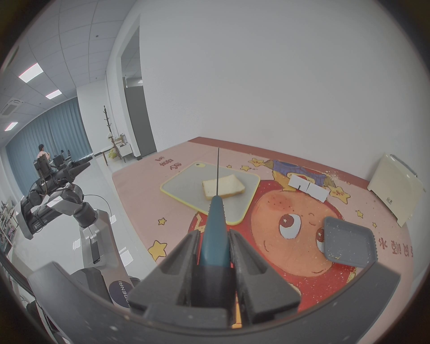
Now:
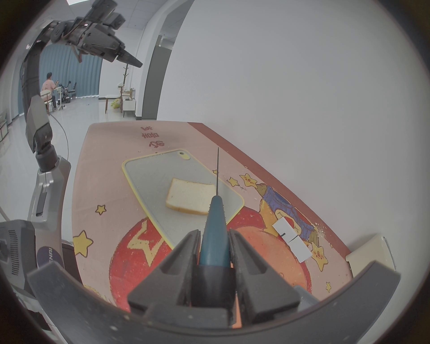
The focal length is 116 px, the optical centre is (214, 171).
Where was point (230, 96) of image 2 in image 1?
[212, 105]
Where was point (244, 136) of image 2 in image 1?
[238, 131]
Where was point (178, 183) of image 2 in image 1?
[207, 182]
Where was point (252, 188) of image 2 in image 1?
[261, 166]
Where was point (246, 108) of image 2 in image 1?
[229, 108]
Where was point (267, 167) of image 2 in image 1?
[268, 146]
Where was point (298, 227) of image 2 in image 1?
[311, 179]
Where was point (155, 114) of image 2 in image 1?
[154, 147]
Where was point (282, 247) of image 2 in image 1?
[303, 196]
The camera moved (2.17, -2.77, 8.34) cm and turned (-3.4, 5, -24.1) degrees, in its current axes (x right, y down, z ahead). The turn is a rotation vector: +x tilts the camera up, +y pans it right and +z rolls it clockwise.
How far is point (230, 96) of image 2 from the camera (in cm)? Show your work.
Same point in image 1: (212, 105)
Lens distortion: too large to triangulate
Depth by eye ≈ 51.5 cm
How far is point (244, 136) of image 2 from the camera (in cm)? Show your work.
Same point in image 1: (238, 131)
Lens distortion: small
Without the rotation = (238, 131) rotated by (3.4, -5, 24.1) degrees = (244, 136)
Disparity in x = 244 − 244 = 0 px, too small to triangulate
Depth by eye ≈ 51.2 cm
